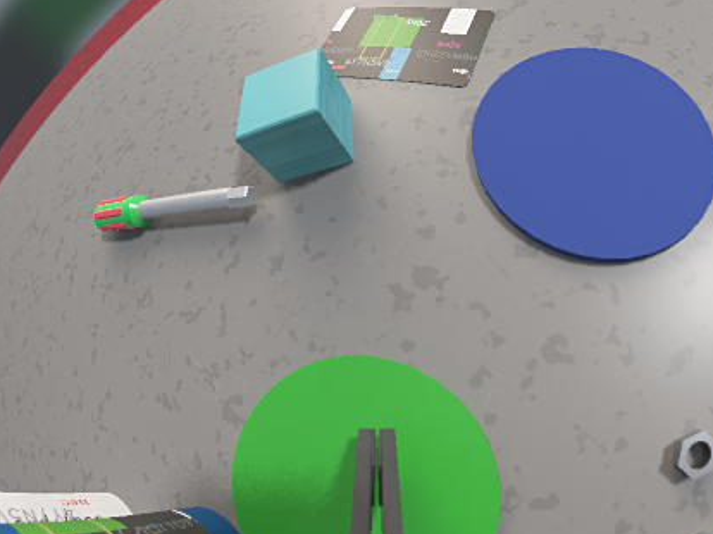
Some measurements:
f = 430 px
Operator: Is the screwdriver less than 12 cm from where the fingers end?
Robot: No
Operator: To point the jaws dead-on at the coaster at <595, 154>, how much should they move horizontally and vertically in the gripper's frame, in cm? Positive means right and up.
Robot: 7.7, 9.0
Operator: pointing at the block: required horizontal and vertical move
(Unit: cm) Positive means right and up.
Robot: -2.8, 10.1
